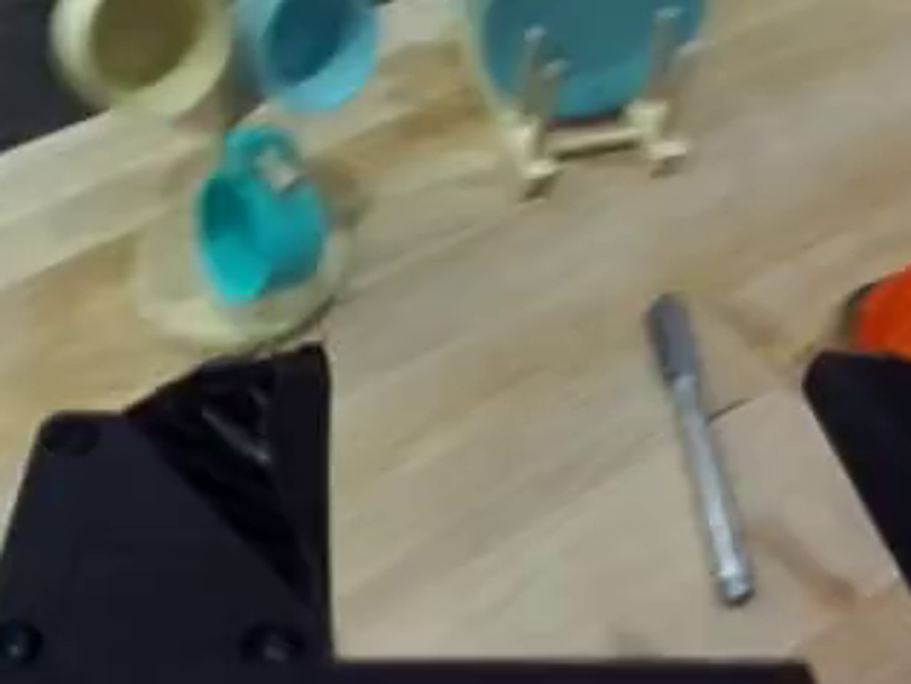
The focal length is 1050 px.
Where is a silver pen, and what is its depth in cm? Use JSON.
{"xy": [699, 451], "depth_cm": 43.3}
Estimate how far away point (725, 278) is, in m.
0.496
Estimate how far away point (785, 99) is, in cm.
56.7
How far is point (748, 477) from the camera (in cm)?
43.4
